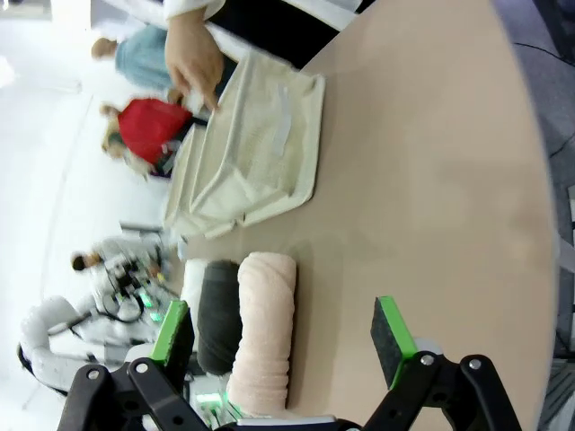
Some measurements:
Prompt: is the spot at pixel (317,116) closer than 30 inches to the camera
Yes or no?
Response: Yes

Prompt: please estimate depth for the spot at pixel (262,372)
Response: 14.7 inches

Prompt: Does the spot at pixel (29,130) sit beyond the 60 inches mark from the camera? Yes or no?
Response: Yes

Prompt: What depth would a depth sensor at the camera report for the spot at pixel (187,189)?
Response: 26.4 inches

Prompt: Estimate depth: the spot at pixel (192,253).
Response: 42.9 inches

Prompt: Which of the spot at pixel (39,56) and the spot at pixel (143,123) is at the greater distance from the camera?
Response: The spot at pixel (39,56)

